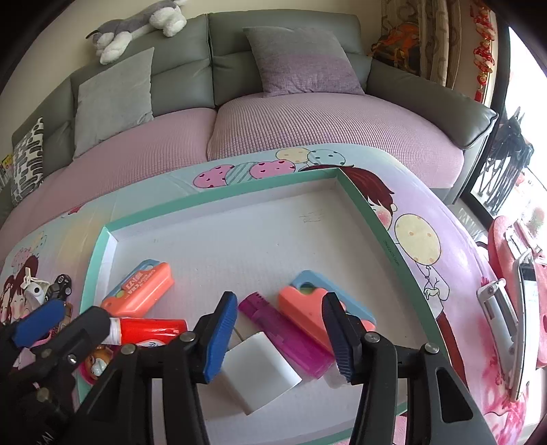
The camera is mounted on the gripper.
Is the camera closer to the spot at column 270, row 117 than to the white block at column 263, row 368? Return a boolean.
False
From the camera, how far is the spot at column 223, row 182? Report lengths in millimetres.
Around 268 millimetres.
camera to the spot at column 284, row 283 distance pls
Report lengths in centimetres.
I'd estimate 17.1 centimetres.
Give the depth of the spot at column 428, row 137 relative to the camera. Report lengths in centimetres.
Somewhere near 43.6 centimetres.
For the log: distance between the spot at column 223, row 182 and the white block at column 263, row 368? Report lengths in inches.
9.1 inches
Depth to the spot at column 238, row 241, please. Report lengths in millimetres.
It's roughly 201 millimetres from the lens.
